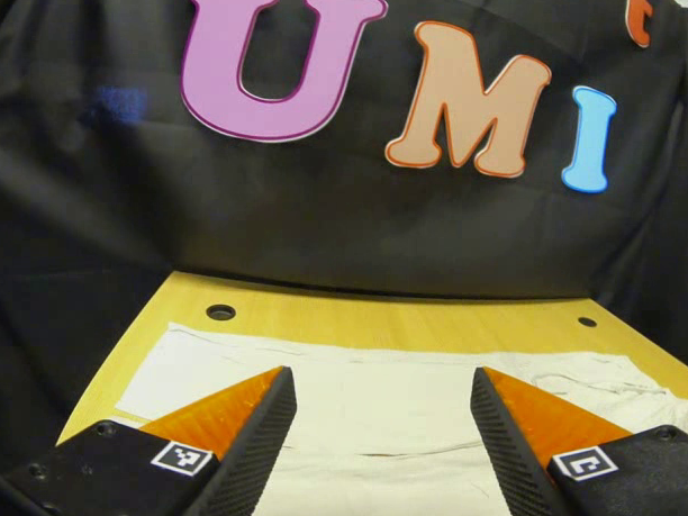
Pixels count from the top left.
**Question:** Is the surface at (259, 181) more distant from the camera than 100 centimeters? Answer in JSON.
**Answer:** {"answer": false}

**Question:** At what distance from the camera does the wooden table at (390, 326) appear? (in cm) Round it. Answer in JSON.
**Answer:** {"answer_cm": 64}

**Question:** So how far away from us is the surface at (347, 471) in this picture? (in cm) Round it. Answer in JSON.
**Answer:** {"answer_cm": 33}

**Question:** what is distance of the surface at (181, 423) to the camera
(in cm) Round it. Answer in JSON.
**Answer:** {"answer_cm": 10}

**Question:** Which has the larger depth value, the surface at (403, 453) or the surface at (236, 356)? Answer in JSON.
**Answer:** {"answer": "surface at (236, 356)"}

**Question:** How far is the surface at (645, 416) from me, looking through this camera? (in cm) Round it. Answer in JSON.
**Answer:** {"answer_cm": 36}

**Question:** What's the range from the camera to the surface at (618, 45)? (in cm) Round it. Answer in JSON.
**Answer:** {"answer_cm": 49}

